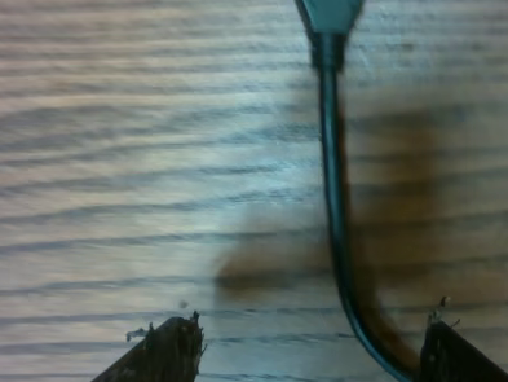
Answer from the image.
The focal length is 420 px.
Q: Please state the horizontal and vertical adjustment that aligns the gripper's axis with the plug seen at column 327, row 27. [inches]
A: Shift 0.1 inches to the right and 2.5 inches up.
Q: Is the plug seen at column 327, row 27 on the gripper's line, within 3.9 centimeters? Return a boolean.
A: False
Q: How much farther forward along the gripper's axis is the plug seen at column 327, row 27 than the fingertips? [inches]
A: 1.3 inches ahead.
